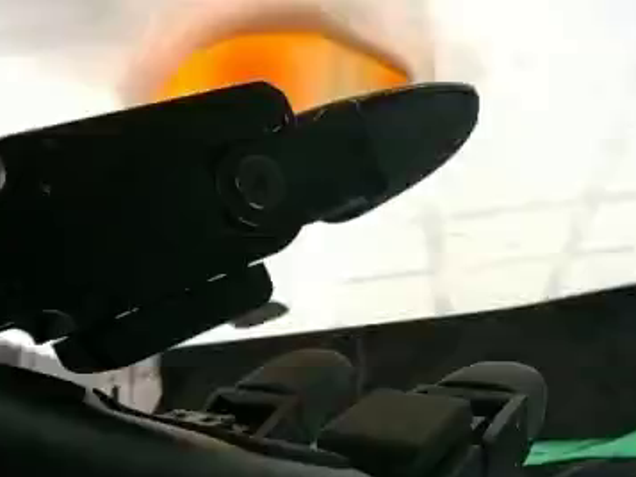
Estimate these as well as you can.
**Of the spot at pixel column 608, row 91 and the point at column 273, row 61, which lies nearer to the camera?**
The point at column 273, row 61.

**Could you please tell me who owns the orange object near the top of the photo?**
Sorry, the photo can't show that.

**Distance between the point at column 273, row 61 and the spot at pixel column 448, row 32 please**
Approximately 2.4 inches.

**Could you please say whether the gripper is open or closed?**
It looks open.

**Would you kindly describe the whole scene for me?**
Black, jointed robotic fingers fill much of the view, with one large finger reaching in from the left and two more tips near the bottom. Behind them is a bright, washed-out white surface with a blurry orange object at the top. A dark area runs along the lower part, with a bit of green at the right edge.

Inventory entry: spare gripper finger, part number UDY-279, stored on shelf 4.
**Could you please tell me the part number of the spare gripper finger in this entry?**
UDY-279

**Tell me which of the spot at pixel column 448, row 32 and the spot at pixel column 471, row 298 sits nearer to the lens.**
The spot at pixel column 448, row 32.

